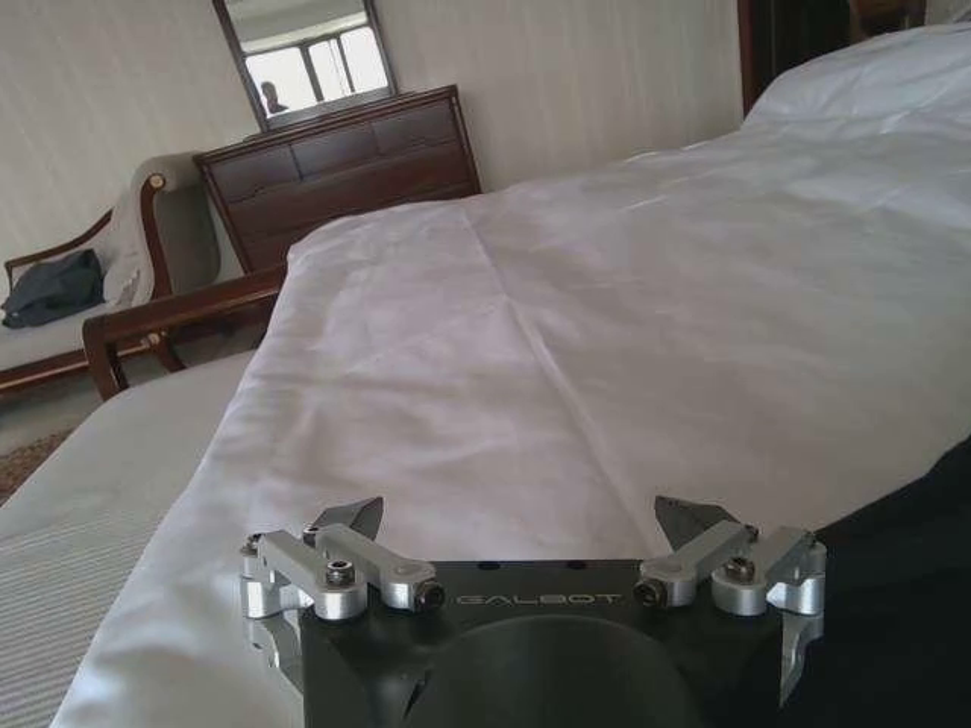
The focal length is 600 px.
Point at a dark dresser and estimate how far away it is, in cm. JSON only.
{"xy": [396, 150], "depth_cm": 262.2}
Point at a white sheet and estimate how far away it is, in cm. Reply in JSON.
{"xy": [725, 322], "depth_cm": 44.4}
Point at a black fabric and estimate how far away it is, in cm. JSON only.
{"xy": [65, 287], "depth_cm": 252.2}
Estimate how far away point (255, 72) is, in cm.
278.8
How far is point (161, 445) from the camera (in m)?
0.936
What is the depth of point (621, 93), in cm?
313.5
